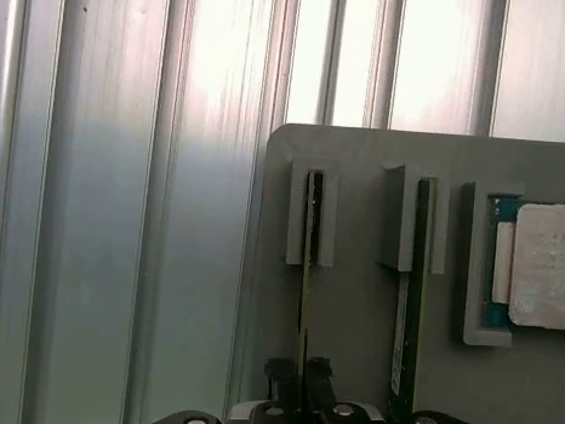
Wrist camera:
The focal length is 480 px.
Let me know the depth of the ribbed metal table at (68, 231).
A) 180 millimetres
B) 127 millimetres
A)
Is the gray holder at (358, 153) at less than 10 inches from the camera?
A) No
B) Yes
B)
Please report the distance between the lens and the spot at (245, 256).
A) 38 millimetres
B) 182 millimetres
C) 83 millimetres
B)
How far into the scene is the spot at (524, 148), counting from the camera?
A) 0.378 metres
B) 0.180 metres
B)
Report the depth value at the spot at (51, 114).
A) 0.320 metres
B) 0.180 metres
B)
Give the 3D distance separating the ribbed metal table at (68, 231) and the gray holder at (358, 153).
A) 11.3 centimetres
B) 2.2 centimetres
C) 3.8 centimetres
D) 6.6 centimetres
A)
